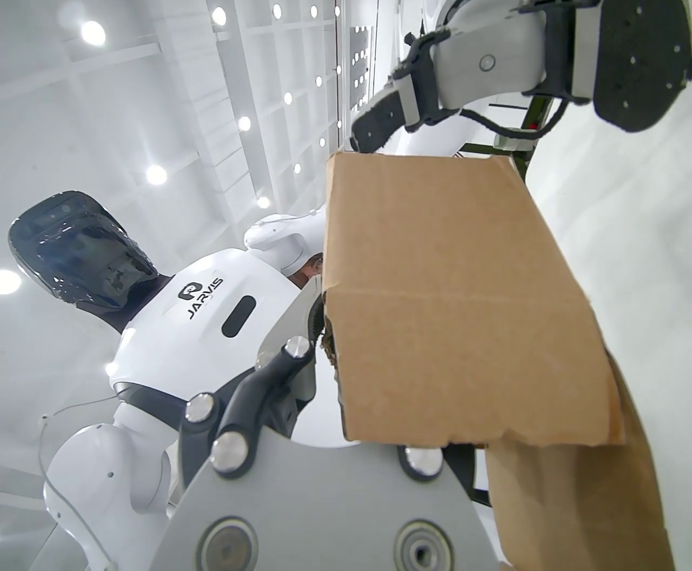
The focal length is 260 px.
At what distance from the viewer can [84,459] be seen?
10.54 inches

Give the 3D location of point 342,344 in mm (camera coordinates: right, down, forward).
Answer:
(1, 17, 62)

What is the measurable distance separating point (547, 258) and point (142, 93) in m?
5.115

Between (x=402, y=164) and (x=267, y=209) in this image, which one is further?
(x=267, y=209)

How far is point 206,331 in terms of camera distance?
1.099 feet

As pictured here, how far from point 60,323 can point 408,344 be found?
443.8 centimetres

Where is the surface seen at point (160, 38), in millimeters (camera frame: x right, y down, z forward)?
(-2506, -3283, 3302)

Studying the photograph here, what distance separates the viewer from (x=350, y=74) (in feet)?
19.280

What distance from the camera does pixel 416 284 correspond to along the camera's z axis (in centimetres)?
7.1

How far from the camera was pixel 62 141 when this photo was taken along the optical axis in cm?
288.7

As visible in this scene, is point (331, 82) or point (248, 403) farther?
point (331, 82)

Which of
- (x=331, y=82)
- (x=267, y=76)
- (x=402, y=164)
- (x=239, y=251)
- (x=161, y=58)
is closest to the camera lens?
(x=402, y=164)

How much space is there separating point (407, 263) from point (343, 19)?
24.765ft

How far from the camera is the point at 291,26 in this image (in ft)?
15.221

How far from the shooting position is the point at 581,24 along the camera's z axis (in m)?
0.093

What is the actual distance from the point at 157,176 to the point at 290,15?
3.907 meters

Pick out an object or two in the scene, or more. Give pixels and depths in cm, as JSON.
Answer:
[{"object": "carton", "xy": [448, 297], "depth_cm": 6.9}]

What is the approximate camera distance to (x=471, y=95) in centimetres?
14.9
